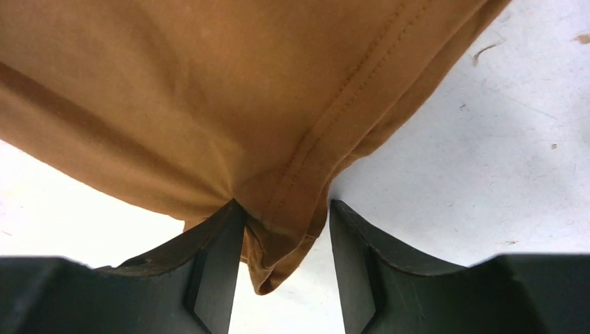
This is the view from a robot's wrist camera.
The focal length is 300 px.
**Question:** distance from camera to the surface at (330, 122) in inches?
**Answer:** 4.5

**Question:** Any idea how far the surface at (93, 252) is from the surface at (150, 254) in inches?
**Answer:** 6.2

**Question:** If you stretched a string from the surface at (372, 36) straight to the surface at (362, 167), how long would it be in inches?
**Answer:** 2.2

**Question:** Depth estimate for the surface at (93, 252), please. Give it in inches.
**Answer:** 7.8

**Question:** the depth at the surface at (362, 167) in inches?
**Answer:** 5.2

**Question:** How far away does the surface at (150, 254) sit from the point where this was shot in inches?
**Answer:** 3.1

